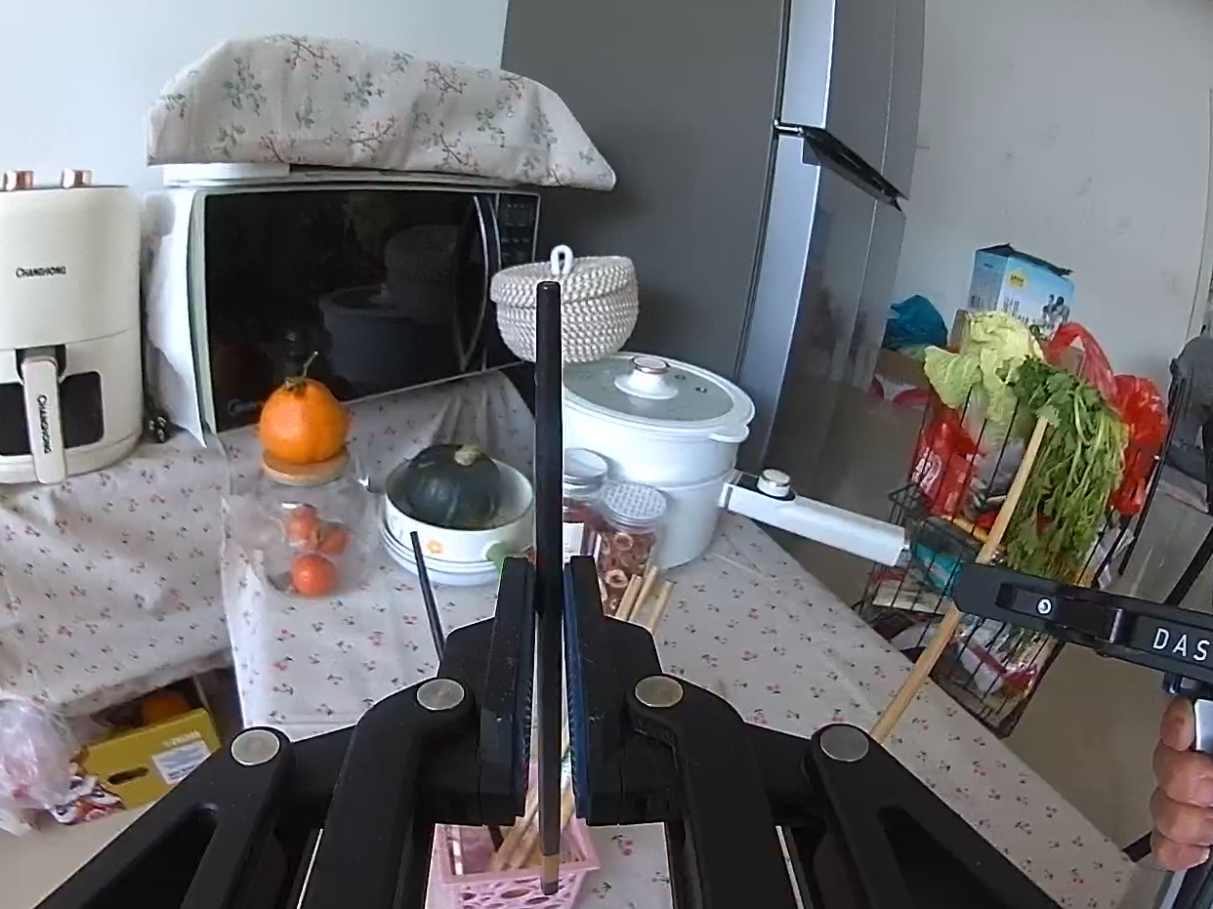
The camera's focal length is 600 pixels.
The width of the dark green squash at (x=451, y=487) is 4 inches.
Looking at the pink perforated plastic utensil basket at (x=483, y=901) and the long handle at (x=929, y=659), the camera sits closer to the long handle.
